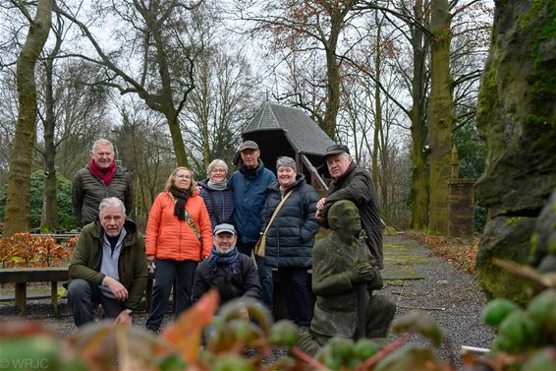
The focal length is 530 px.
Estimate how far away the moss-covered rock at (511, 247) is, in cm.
226.4
